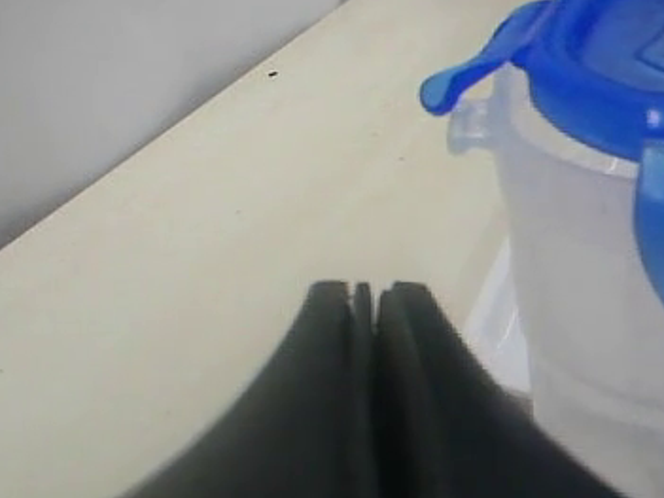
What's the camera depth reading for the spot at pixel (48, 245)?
46.1 cm, roughly.
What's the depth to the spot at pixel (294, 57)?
Roughly 63.2 cm from the viewpoint.
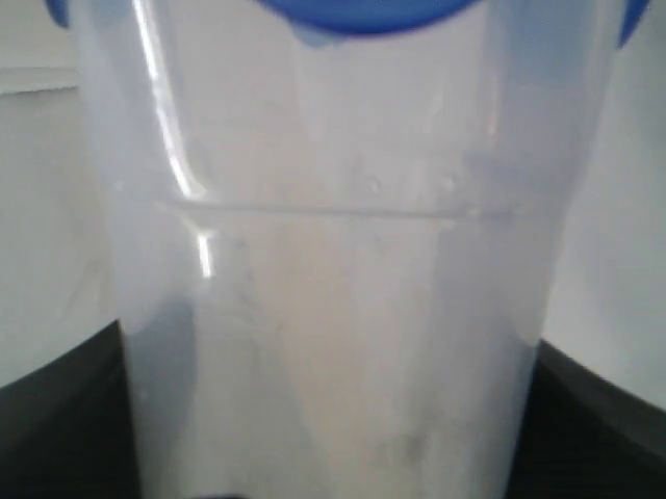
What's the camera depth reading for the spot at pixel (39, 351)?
42.3 cm, roughly.
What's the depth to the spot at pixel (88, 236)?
Roughly 47.7 cm from the viewpoint.
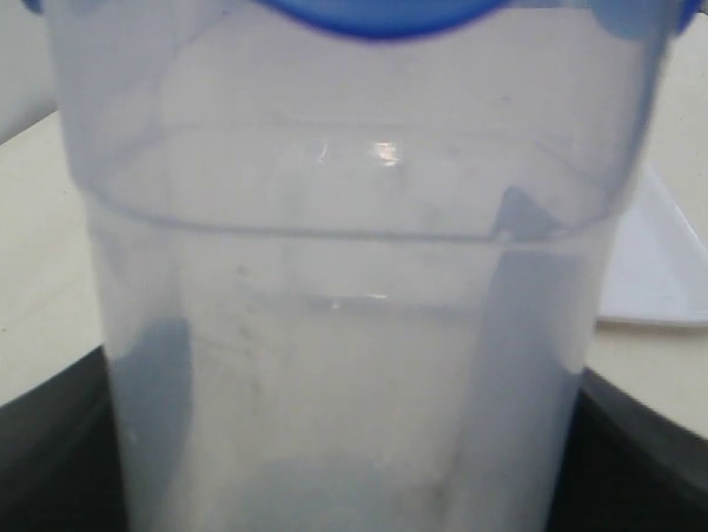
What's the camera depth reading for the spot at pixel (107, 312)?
28.8 cm, roughly.
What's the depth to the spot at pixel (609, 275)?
Roughly 31.3 cm from the viewpoint.
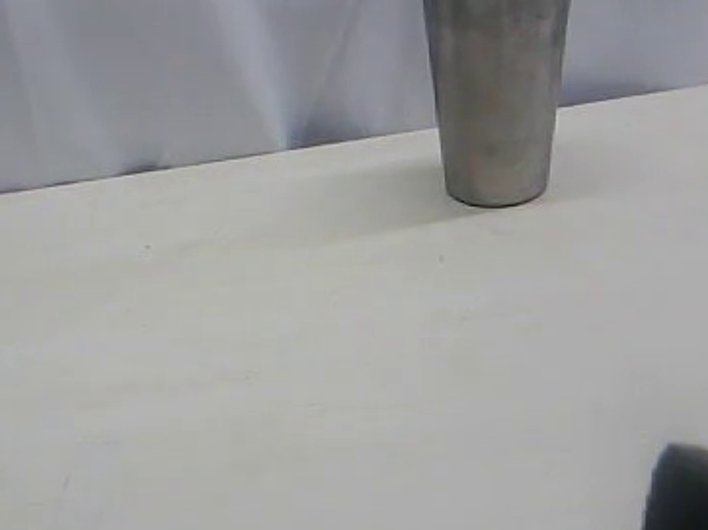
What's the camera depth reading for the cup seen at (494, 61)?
52.0 cm, roughly.
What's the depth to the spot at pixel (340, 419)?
Roughly 41.3 cm from the viewpoint.
